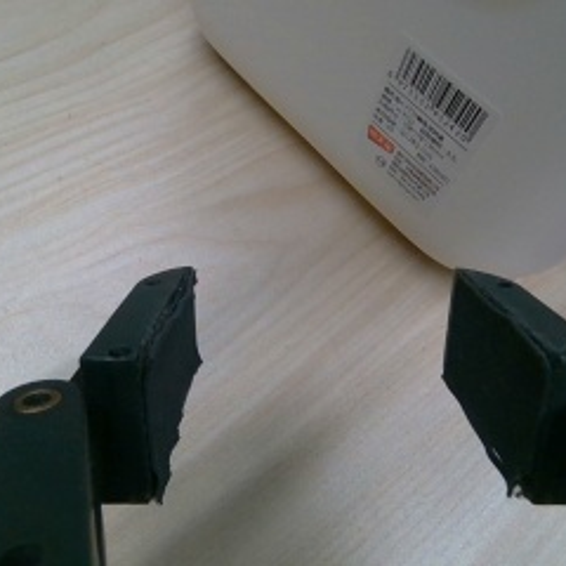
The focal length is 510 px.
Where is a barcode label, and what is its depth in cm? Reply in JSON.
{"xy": [451, 102], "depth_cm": 11.5}
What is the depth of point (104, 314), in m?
0.144
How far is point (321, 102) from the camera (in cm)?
15.1
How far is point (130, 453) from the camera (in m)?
0.073
